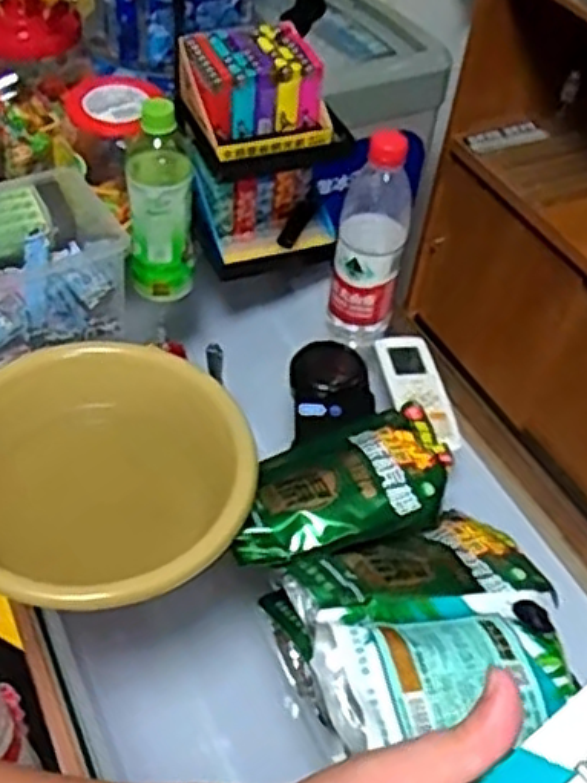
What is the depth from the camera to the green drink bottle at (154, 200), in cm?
88.3
